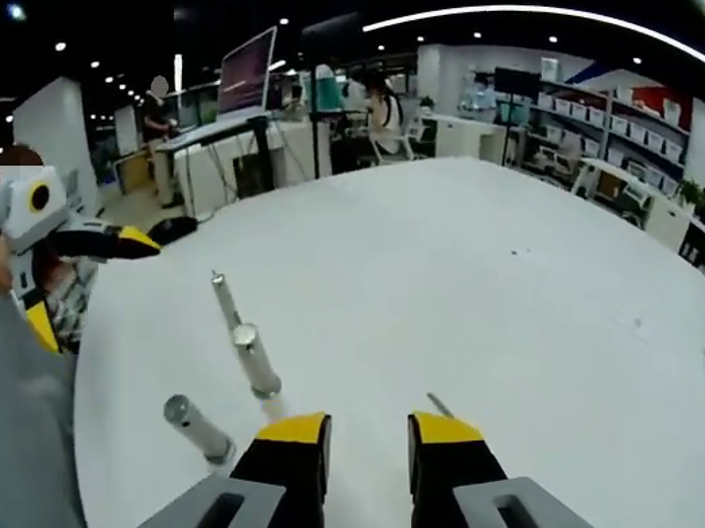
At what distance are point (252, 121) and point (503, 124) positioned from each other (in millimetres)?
4011

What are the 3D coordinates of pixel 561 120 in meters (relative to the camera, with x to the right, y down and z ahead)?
(3.591, -2.635, 3.532)

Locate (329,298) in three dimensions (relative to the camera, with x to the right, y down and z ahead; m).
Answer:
(-0.024, 0.036, 0.302)

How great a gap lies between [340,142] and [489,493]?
248.2cm

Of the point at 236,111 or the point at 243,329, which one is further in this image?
the point at 236,111

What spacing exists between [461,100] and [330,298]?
5.951m

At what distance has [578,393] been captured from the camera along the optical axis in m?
0.175

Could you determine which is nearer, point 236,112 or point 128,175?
point 236,112

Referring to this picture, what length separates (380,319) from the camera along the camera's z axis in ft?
0.892

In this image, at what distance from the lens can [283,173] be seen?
2.108m

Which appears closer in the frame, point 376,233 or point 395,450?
point 395,450

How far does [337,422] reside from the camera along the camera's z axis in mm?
182

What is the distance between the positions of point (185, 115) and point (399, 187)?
5.293 meters

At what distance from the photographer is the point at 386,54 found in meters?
4.793

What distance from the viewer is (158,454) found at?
14.4 centimetres

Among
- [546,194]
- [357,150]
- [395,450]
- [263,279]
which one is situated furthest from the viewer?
[357,150]

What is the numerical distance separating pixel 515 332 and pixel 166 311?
1.283 ft

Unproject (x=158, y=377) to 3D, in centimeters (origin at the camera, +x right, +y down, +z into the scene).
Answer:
(-18.5, 10.2, 20.8)

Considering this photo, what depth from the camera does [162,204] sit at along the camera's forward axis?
10.022 feet

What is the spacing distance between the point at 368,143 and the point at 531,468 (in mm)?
2468

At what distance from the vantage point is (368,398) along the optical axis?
20.0 centimetres

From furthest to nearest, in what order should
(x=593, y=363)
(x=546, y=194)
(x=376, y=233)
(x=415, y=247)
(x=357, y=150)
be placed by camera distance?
(x=357, y=150)
(x=546, y=194)
(x=376, y=233)
(x=415, y=247)
(x=593, y=363)

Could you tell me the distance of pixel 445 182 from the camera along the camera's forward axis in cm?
66.6
